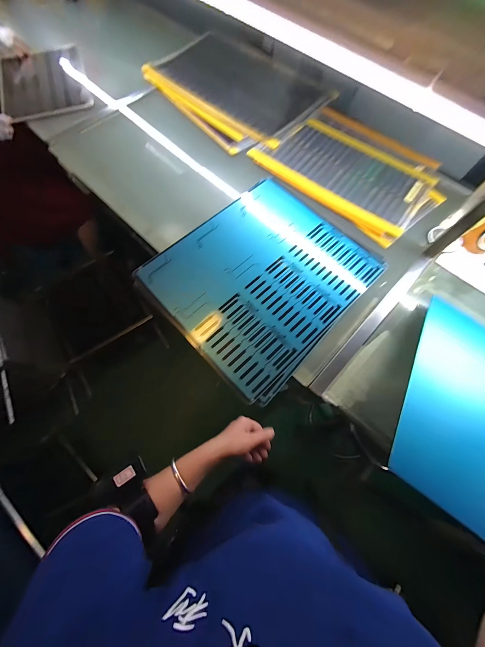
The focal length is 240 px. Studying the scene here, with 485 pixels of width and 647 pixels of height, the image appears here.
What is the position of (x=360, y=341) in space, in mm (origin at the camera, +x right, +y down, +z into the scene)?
(279, 42, 565)

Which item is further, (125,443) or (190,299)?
(125,443)

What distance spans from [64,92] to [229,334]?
1124mm

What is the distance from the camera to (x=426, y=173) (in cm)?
74.7

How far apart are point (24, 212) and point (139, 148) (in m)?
0.651

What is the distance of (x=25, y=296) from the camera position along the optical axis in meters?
1.194

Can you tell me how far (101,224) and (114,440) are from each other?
3.625 feet

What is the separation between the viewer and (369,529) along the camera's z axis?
99.3cm

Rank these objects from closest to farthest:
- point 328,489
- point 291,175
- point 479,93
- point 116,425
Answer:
point 479,93 → point 291,175 → point 328,489 → point 116,425

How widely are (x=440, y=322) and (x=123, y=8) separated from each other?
84.68 inches

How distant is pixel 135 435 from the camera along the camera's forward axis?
129.3cm

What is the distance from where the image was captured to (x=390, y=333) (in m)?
0.581

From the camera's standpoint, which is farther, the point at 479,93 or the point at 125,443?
the point at 125,443

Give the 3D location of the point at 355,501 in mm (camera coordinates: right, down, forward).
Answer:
(496, 782, 1051)

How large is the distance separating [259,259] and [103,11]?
1821 millimetres

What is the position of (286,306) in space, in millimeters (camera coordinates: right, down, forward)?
(106, -41, 583)

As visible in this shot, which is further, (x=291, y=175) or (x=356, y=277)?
(x=291, y=175)

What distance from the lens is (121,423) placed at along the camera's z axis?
48.96 inches

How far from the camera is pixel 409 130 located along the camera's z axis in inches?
45.36

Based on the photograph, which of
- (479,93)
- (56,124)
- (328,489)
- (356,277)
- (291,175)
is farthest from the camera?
(328,489)

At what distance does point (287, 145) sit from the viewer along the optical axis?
0.782 meters

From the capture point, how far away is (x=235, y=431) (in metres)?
0.427

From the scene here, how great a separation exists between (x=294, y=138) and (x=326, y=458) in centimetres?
132.7
